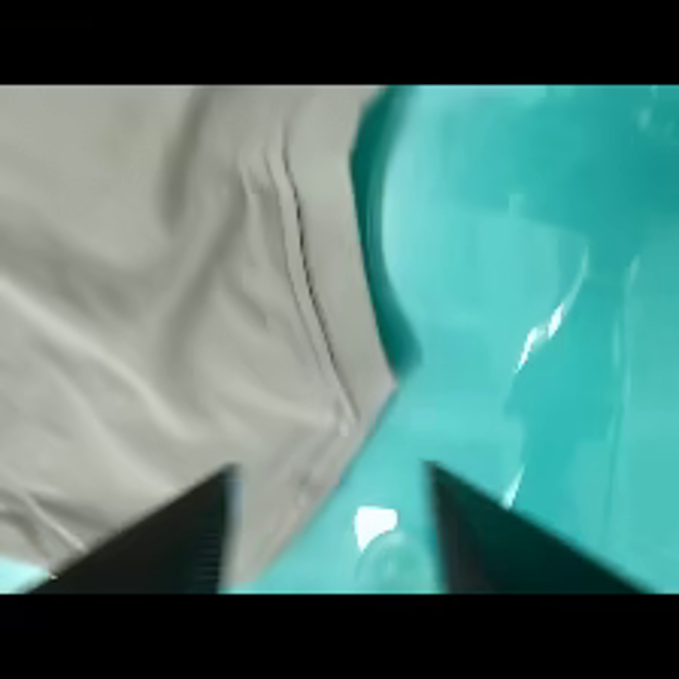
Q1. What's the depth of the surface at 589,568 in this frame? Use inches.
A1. 4.3 in

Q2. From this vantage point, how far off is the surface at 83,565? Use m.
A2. 0.113 m

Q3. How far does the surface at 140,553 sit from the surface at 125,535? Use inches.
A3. 0.4 in

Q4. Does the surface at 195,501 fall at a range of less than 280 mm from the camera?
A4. yep

